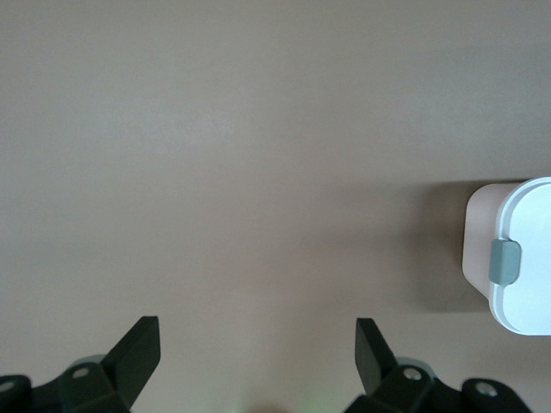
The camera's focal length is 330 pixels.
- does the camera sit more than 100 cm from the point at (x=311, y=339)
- No.
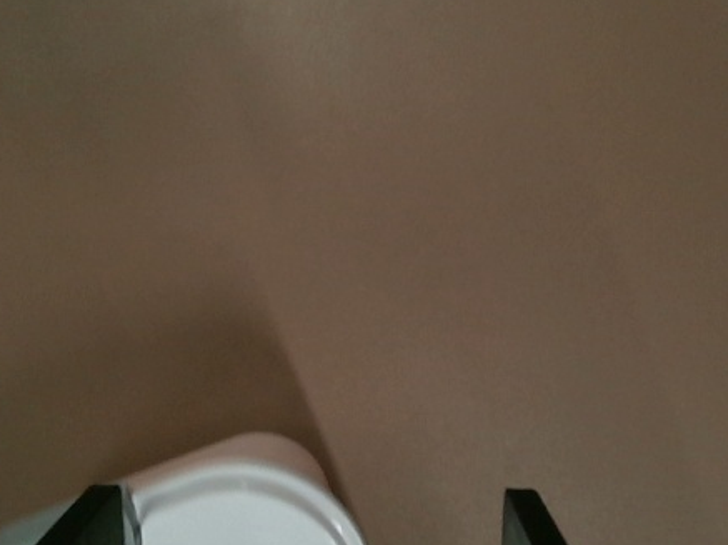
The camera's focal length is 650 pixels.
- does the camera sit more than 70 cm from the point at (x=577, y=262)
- No.
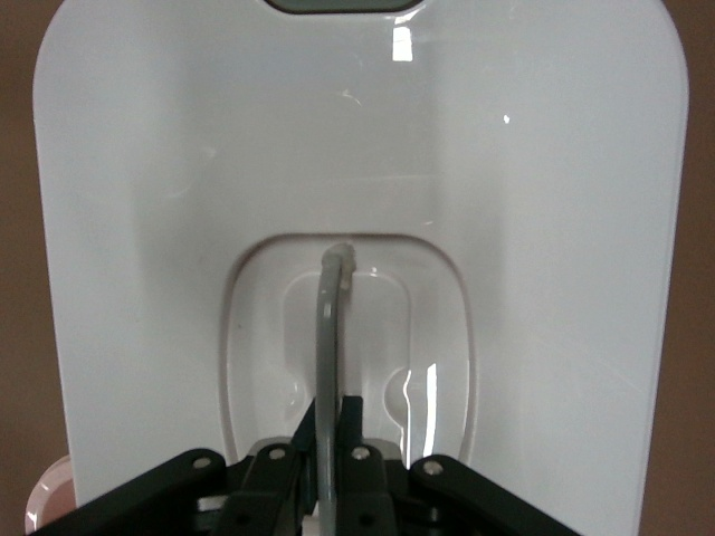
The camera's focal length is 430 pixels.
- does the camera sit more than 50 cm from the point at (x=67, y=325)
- No.
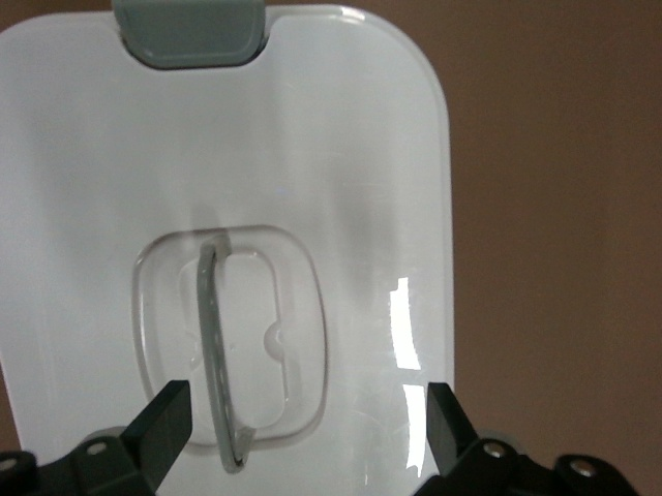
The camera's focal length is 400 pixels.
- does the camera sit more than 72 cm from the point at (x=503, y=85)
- No.
